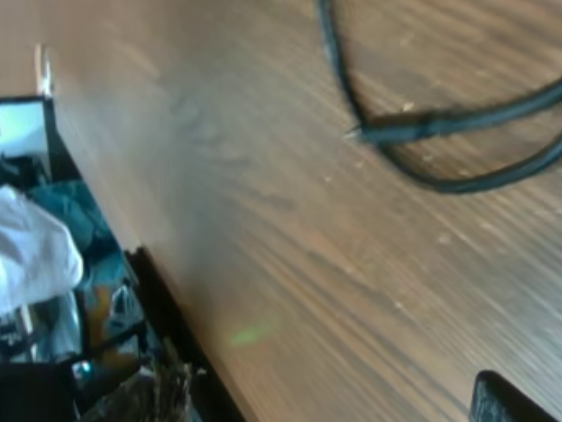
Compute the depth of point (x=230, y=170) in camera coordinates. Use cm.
Approximately 32.3 centimeters.

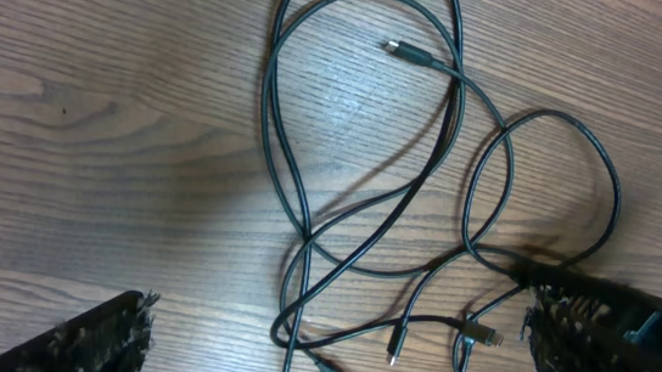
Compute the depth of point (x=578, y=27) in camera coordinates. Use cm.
Approximately 28.1 centimeters.

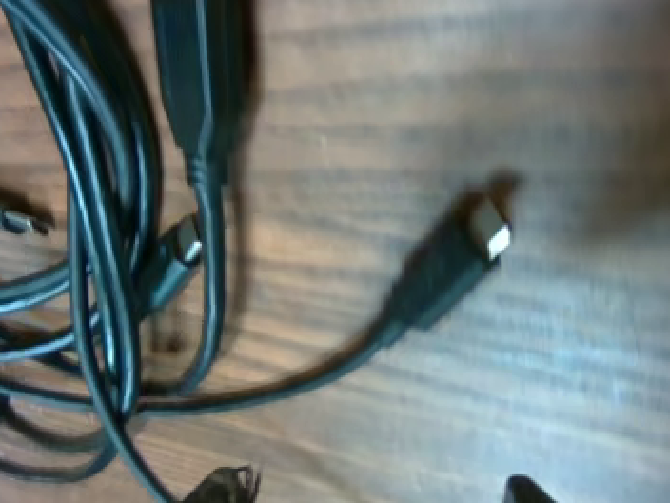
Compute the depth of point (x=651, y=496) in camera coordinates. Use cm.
Approximately 12.7 centimeters.

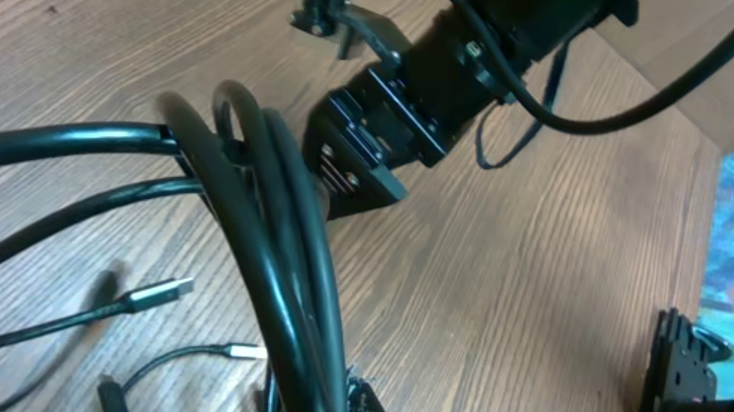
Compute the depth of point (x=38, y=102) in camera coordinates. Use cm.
Approximately 36.9 centimeters.

